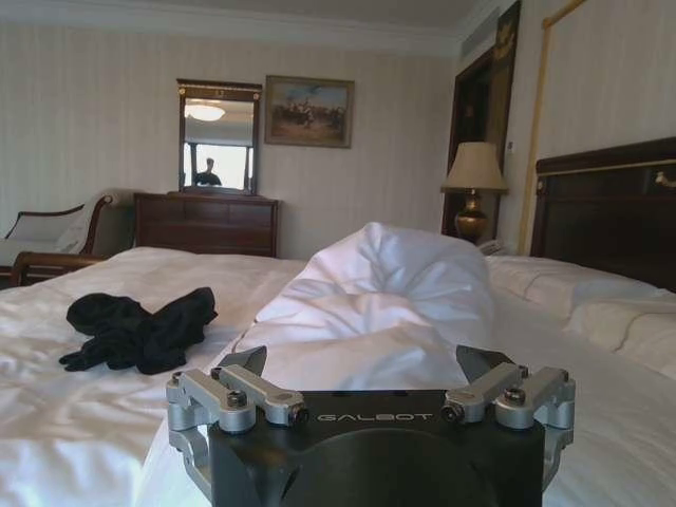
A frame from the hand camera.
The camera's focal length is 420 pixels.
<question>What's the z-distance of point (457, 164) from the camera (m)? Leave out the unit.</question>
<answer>2.701</answer>
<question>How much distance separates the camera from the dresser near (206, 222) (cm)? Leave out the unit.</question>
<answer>342.4</answer>
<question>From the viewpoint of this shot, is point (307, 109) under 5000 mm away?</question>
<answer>Yes</answer>
